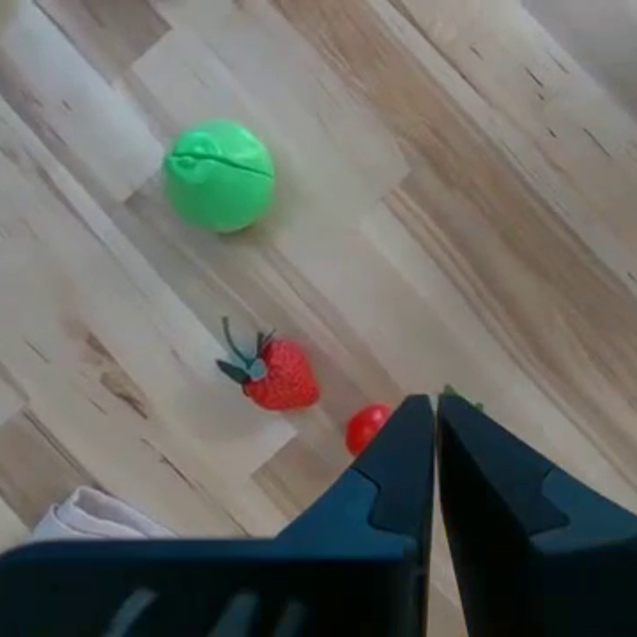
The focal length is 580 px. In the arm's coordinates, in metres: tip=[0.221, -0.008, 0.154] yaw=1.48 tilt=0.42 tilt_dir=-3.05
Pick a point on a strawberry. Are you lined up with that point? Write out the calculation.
Strawberry: at (276, 376)
Going straight down, the gripper lands at: (433, 377)
Error right in the image ~ -0.070 m
Error up in the image ~ 0.001 m
Image right, in the arm's axes = (cos(yaw), sin(yaw)) = (cos(1.48), sin(1.48)) = (0.091, 0.996)
Image up, in the arm's axes = (-sin(yaw), cos(yaw)) = (-0.996, 0.091)
Move = error right * image right + error up * image up = -0.070 * (0.091, 0.996) + 0.001 * (-0.996, 0.091) = (-0.007, -0.070) m
Goal = tip + move = (0.221, -0.008) + (-0.007, -0.070) = (0.214, -0.078) m
Distance to move = sqrt((-0.007)**2 + (-0.070)**2) = 0.070 m
Lined up (within 0.02 m)? 0.070 >= 0.02, so no
